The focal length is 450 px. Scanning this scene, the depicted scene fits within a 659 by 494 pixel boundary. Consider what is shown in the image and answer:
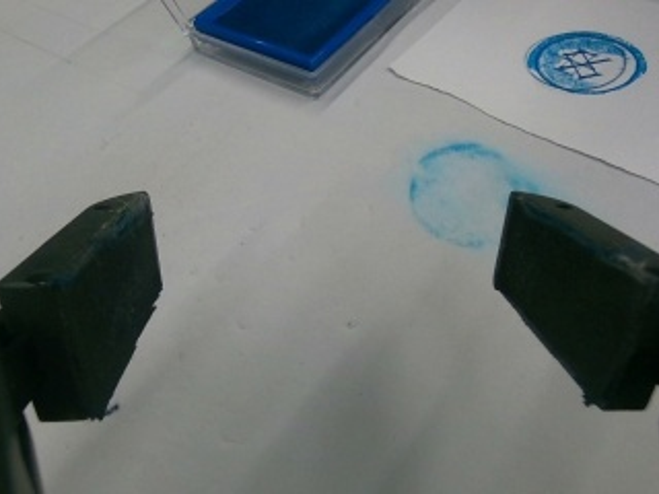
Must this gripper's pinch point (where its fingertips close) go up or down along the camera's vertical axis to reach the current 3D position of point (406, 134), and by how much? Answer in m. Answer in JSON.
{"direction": "up", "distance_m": 0.042}

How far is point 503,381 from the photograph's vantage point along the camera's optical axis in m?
0.131

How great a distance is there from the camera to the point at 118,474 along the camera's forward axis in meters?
0.127

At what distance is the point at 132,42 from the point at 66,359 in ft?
0.808

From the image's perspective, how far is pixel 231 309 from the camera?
0.153 meters

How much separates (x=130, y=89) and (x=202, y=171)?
0.270 feet

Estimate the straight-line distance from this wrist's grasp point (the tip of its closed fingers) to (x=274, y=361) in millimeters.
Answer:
55

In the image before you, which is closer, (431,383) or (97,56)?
(431,383)

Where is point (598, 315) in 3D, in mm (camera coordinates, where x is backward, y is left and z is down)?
(-78, -46, 12)

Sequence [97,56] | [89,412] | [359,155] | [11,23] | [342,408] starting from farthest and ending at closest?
[11,23]
[97,56]
[359,155]
[342,408]
[89,412]

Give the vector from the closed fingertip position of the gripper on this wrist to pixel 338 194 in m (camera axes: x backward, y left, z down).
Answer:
(-0.068, -0.005, -0.016)

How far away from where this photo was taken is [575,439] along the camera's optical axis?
0.121 m

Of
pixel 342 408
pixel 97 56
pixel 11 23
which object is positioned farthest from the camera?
pixel 11 23

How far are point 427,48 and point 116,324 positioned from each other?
19.6 centimetres

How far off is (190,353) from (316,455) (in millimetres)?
53

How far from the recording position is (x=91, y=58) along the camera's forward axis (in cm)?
25.3

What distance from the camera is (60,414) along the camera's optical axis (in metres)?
0.070

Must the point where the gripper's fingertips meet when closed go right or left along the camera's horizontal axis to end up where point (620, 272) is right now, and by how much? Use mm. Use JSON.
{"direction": "right", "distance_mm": 47}

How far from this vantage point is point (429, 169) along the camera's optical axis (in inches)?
6.97

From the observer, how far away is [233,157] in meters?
0.194

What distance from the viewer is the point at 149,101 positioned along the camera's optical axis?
0.223m

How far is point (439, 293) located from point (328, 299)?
0.120ft

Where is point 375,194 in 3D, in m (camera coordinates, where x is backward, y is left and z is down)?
(-0.173, -0.017, -0.020)

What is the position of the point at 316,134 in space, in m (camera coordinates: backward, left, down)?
(-0.195, 0.006, -0.049)

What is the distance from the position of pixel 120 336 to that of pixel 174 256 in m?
0.090

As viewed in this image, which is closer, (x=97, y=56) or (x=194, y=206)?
(x=194, y=206)

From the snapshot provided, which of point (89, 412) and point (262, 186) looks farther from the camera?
point (262, 186)
